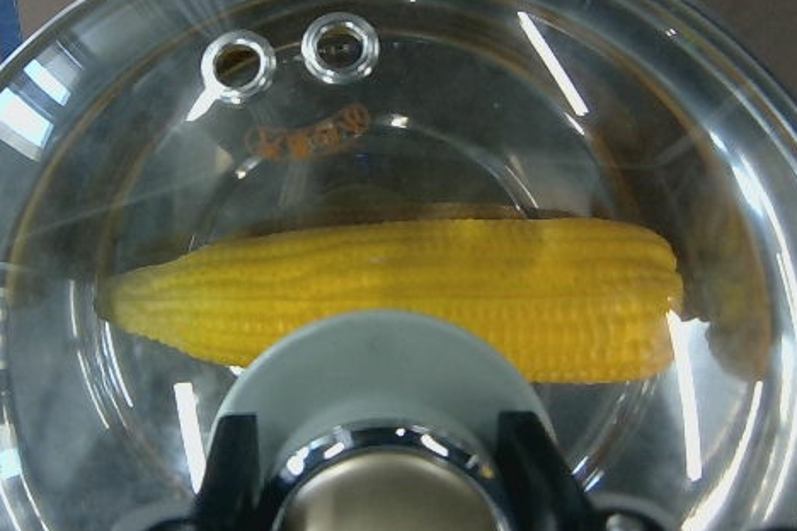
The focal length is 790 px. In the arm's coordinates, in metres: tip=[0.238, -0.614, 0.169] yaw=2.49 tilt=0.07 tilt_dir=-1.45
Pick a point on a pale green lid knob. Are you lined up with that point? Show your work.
Pale green lid knob: pixel (365, 378)
Spot straight below the gripper: (377, 455)
Gap right in the picture ≈ -0.003 m
Gap up in the picture ≈ 0.020 m
Picture right, in the arm's axes = (cos(yaw), sin(yaw)) = (cos(2.49), sin(2.49)) = (-0.795, 0.606)
Picture up, in the arm's axes = (-sin(yaw), cos(yaw)) = (-0.606, -0.795)
Move = gap right × picture right + gap up × picture up = -0.003 × (-0.795, 0.606) + 0.020 × (-0.606, -0.795) = (-0.010, -0.018) m
Target = tip + move = (0.238, -0.614) + (-0.010, -0.018) = (0.228, -0.632) m
Distance to move = √((-0.010)² + (-0.018)²) = 0.021 m
Lined up (within 0.02 m)? 0.021 ≥ 0.02, so no
